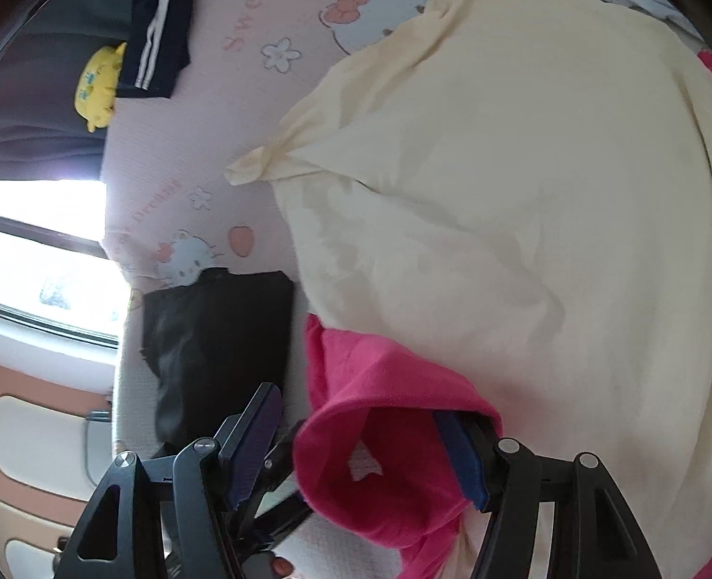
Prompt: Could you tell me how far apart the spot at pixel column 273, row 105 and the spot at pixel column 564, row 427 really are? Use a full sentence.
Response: The spot at pixel column 564, row 427 lies at a distance from the spot at pixel column 273, row 105 of about 477 mm.

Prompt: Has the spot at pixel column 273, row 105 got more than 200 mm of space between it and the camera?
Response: yes

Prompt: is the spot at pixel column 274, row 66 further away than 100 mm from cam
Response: yes

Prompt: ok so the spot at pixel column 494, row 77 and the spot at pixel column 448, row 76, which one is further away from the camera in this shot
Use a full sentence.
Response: Ranking the spot at pixel column 494, row 77 and the spot at pixel column 448, row 76 by depth, the farther comes out as the spot at pixel column 448, row 76.

